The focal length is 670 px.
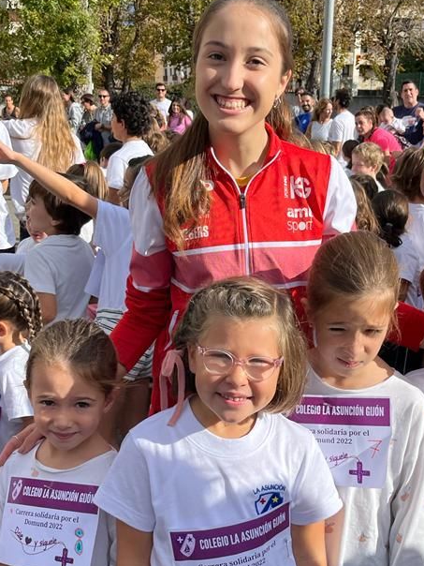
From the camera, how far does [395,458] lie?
164 cm

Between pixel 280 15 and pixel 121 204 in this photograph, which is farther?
pixel 121 204

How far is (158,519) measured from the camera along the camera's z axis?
1444 millimetres

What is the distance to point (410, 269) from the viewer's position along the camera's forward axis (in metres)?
3.48

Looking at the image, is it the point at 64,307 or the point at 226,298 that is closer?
the point at 226,298

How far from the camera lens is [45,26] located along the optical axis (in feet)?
56.6

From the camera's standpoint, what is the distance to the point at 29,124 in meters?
4.75

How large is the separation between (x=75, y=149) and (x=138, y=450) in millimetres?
3855

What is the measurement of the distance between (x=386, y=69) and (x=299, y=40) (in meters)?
11.0

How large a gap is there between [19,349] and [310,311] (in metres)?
1.57

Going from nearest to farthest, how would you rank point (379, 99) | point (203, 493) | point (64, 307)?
point (203, 493)
point (64, 307)
point (379, 99)

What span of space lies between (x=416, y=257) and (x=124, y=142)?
2755 mm

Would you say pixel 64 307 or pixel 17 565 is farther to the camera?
pixel 64 307

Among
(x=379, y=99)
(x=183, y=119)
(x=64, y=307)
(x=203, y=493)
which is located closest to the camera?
(x=203, y=493)

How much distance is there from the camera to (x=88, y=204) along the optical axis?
3179 millimetres

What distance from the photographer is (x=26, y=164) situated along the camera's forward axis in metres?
2.86

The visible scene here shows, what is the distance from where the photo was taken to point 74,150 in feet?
16.2

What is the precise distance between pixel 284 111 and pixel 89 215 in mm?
1564

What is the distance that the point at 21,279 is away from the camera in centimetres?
297

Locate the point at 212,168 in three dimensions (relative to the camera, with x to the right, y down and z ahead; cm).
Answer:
(0, -30, 181)

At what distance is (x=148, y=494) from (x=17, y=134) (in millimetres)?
3815

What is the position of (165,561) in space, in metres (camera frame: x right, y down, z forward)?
(-0.10, 0.62, 1.45)

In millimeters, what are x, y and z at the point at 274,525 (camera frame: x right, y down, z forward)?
(144, 555, 1498)
